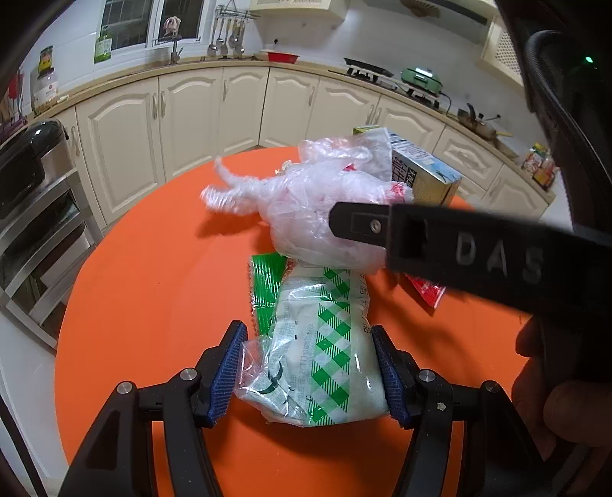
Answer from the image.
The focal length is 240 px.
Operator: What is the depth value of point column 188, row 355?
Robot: That's 6.3 in.
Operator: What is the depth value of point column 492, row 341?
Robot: That's 8.4 in.
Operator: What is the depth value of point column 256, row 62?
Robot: That's 42.0 in.
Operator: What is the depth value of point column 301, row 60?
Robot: That's 58.9 in.
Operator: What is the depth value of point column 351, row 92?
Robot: That's 45.1 in.
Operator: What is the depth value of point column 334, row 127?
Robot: That's 53.1 in.
